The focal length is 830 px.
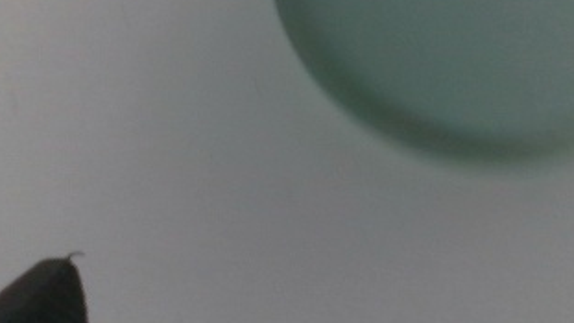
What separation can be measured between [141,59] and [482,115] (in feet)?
0.493

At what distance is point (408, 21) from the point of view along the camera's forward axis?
0.369 meters

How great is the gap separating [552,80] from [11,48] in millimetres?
236

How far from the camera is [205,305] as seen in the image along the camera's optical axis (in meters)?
0.343

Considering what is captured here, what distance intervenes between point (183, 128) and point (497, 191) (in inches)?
5.38

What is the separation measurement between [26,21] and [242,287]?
0.148 m

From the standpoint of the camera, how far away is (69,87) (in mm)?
358

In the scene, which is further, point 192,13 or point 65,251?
point 192,13

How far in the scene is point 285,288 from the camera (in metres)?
0.345

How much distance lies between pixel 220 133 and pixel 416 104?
8.6 centimetres

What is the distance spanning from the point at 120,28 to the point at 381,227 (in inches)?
5.60

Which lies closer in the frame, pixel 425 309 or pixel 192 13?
pixel 425 309

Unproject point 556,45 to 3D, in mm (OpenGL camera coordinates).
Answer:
(121, 52, -369)

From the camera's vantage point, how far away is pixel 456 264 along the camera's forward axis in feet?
1.149

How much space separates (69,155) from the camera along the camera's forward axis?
1.156 feet

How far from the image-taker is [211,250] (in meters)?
0.347

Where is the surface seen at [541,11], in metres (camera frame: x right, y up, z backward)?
(0.115, 0.068, -0.372)

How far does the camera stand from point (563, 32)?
1.215 ft

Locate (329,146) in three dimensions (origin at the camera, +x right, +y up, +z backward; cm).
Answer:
(1.8, 0.6, -35.8)

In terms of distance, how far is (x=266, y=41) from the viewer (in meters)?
0.368
